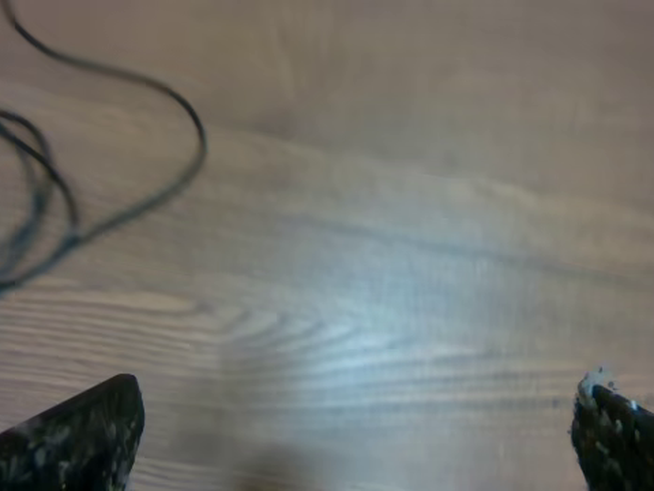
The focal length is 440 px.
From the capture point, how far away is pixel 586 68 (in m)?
0.47

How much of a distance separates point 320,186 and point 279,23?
184 mm

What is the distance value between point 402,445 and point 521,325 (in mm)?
150

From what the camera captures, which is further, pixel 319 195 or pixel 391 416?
pixel 319 195

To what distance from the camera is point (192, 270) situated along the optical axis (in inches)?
15.17

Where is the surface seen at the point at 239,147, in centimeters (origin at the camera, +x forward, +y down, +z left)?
(41.9, -9.0, 8.0)

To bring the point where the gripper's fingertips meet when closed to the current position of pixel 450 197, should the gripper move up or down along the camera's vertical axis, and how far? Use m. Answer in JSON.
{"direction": "up", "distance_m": 0.081}

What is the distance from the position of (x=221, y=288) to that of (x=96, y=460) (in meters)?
0.30

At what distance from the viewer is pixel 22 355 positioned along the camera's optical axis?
1.179 feet

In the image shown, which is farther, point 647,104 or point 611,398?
point 647,104

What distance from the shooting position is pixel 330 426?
14.09 inches

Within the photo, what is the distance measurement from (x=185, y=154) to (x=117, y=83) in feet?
0.32

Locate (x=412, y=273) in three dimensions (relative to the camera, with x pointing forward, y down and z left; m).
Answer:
(0.396, 0.025, -0.078)

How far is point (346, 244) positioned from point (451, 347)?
0.424 feet

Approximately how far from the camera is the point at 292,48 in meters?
0.45

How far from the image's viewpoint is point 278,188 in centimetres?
41.0

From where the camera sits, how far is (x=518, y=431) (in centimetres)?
36.4

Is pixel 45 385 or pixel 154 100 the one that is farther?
pixel 154 100

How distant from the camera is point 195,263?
38.7cm

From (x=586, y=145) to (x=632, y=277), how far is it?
0.14 metres

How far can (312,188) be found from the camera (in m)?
0.41

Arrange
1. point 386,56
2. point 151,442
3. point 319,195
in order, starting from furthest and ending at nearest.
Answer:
point 386,56, point 319,195, point 151,442

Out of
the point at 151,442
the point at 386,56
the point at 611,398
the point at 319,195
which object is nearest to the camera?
the point at 611,398

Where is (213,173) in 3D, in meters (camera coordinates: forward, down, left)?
(0.410, -0.065, 0.102)

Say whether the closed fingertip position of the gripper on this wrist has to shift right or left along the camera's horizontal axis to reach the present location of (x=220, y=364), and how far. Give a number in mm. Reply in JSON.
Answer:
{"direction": "left", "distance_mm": 93}

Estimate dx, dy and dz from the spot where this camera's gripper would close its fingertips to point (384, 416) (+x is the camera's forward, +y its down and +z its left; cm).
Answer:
(26.7, 10.7, -4.1)

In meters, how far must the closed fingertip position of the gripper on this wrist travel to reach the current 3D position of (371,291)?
0.30
